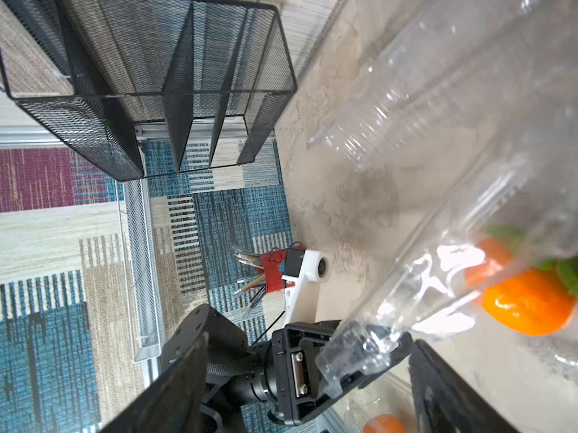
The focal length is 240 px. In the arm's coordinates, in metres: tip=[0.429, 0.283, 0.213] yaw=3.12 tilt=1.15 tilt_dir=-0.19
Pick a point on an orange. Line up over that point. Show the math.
Orange: at (530, 302)
Where the gripper would land: (516, 273)
Offset right in the image ≈ 0.010 m
Offset up in the image ≈ -0.013 m
Image right, in the arm's axes = (cos(yaw), sin(yaw)) = (cos(3.12), sin(3.12)) = (-1.000, 0.022)
Image up, in the arm's axes = (-sin(yaw), cos(yaw)) = (-0.022, -1.000)
Move = offset right * image right + offset up * image up = 0.010 * (-1.000, 0.022) + (-0.013) * (-0.022, -1.000) = (-0.010, 0.013) m
Target = tip + move = (0.429, 0.283) + (-0.010, 0.013) = (0.419, 0.296) m
Length of the move = sqrt((-0.010)^2 + 0.013^2) = 0.016 m
Lined up already (within 0.02 m)? 0.016 < 0.02, so yes
